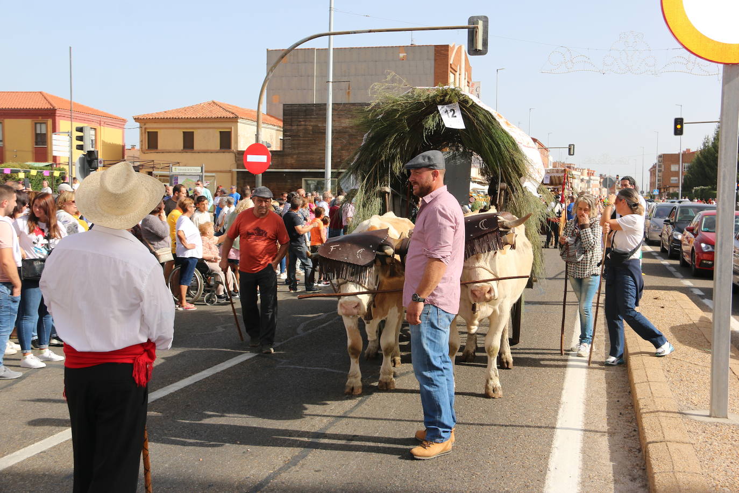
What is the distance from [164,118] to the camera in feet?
167

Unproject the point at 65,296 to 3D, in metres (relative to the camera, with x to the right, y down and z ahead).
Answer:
(-1.53, 0.25, 3.36)

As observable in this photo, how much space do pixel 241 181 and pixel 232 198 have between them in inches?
1133

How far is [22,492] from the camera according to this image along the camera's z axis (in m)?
4.22

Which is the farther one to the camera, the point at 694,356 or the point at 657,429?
the point at 694,356

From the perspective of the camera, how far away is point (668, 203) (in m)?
29.2

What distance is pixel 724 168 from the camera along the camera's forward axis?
526cm

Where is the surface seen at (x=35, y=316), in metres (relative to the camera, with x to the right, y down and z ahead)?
(-3.84, 0.81, 7.65)

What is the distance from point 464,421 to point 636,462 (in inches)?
56.2

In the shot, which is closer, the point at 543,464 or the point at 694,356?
the point at 543,464

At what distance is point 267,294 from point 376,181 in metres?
2.08

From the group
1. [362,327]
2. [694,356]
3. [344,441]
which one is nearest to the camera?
[344,441]

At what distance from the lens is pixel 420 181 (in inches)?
195

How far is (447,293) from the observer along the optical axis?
4949 mm

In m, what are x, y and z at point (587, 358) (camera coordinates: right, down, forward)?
(2.63, 1.35, 8.04)

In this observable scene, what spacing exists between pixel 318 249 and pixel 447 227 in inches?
60.0

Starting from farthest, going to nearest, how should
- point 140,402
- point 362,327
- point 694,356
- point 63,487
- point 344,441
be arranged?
point 362,327 > point 694,356 > point 344,441 > point 63,487 > point 140,402

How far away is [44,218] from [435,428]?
5609 mm

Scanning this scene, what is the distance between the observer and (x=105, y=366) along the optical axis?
3352mm

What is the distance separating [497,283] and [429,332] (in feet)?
5.32

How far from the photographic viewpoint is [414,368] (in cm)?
502

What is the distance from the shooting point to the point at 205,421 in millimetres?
5637

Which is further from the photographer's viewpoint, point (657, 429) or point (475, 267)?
point (475, 267)
